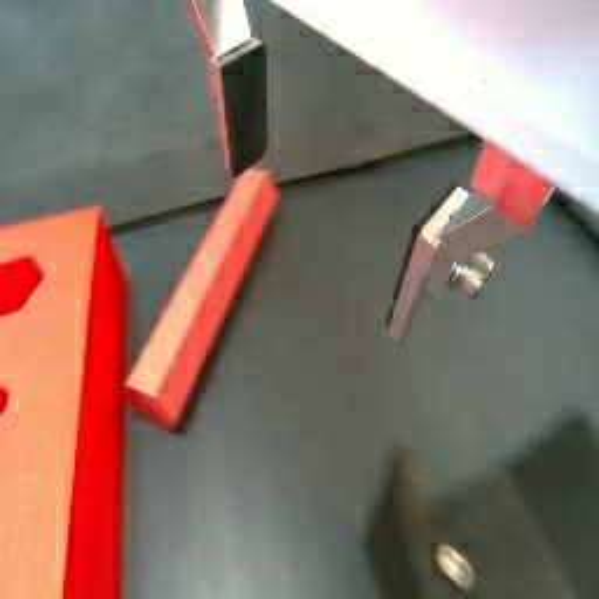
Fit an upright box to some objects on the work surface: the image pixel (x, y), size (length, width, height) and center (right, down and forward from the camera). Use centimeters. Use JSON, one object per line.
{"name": "red hexagonal bar", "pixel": [160, 384], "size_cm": [14.9, 2.8, 3.0], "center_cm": [-5.3, -0.7, 23.7]}

